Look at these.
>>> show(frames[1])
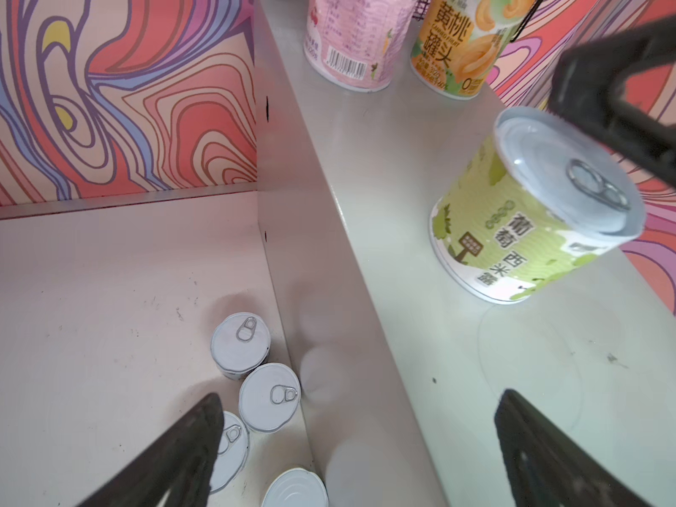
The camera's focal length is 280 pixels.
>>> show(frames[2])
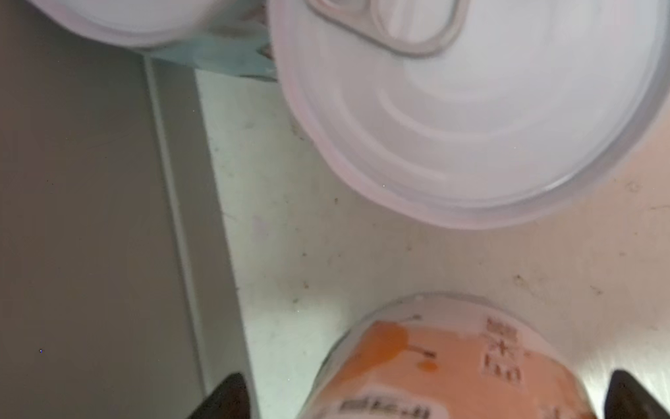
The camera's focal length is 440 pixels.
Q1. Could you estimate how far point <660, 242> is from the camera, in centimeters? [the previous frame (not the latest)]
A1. 52.4cm

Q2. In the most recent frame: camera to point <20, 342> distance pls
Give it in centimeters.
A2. 11.2cm

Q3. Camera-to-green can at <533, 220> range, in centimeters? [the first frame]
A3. 11.1cm

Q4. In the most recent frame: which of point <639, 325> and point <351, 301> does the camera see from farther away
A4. point <351, 301>

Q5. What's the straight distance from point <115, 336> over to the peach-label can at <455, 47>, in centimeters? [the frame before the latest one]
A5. 51.9cm

